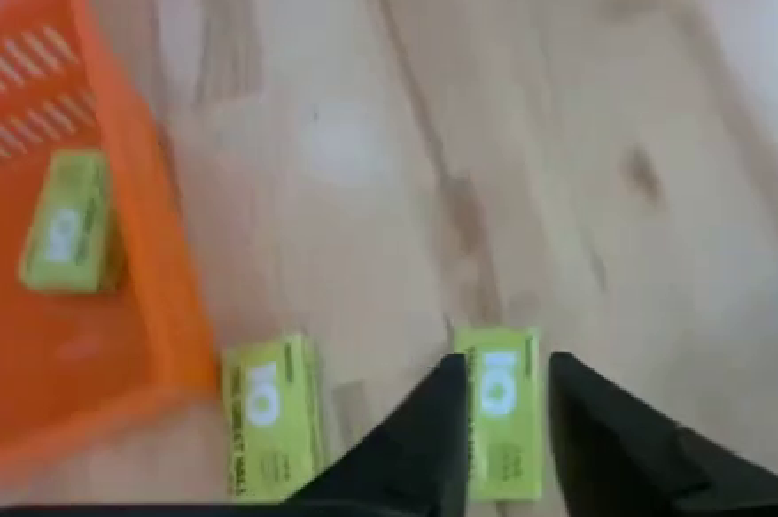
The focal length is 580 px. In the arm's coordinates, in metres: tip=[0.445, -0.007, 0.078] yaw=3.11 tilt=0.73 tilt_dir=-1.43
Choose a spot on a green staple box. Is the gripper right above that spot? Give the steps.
Green staple box: at (500, 351)
Going straight down, the gripper lands at: (535, 431)
Gap right in the image ≈ -0.011 m
Gap up in the image ≈ 0.026 m
Image right, in the arm's axes = (cos(yaw), sin(yaw)) = (cos(3.11), sin(3.11)) = (-1.000, 0.032)
Image up, in the arm's axes = (-sin(yaw), cos(yaw)) = (-0.032, -1.000)
Move = gap right * image right + gap up * image up = -0.011 * (-1.000, 0.032) + 0.026 * (-0.032, -1.000) = (0.010, -0.026) m
Goal = tip + move = (0.445, -0.007) + (0.010, -0.026) = (0.455, -0.033) m
Length of the move = sqrt(0.010^2 + (-0.026)^2) = 0.028 m
Lined up (within 0.02 m)? 0.028 >= 0.02, so no
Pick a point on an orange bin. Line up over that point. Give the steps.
Orange bin: at (36, 370)
Going straight down, the gripper lands at: (535, 431)
Gap right in the image ≈ -0.181 m
Gap up in the image ≈ 0.024 m
Image right, in the arm's axes = (cos(yaw), sin(yaw)) = (cos(3.11), sin(3.11)) = (-1.000, 0.032)
Image up, in the arm's axes = (-sin(yaw), cos(yaw)) = (-0.032, -1.000)
Move = gap right * image right + gap up * image up = -0.181 * (-1.000, 0.032) + 0.024 * (-0.032, -1.000) = (0.180, -0.030) m
Goal = tip + move = (0.445, -0.007) + (0.180, -0.030) = (0.625, -0.037) m
Length of the move = sqrt(0.180^2 + (-0.030)^2) = 0.182 m
Already lined up (within 0.02 m)? 0.182 >= 0.02, so no
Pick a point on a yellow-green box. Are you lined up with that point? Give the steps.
Yellow-green box: at (71, 257)
Going straight down, the gripper lands at: (535, 431)
Gap right in the image ≈ -0.162 m
Gap up in the image ≈ 0.061 m
Image right, in the arm's axes = (cos(yaw), sin(yaw)) = (cos(3.11), sin(3.11)) = (-1.000, 0.032)
Image up, in the arm's axes = (-sin(yaw), cos(yaw)) = (-0.032, -1.000)
Move = gap right * image right + gap up * image up = -0.162 * (-1.000, 0.032) + 0.061 * (-0.032, -1.000) = (0.160, -0.066) m
Goal = tip + move = (0.445, -0.007) + (0.160, -0.066) = (0.605, -0.073) m
Length of the move = sqrt(0.160^2 + (-0.066)^2) = 0.173 m
Lined up (within 0.02 m)? 0.173 >= 0.02, so no
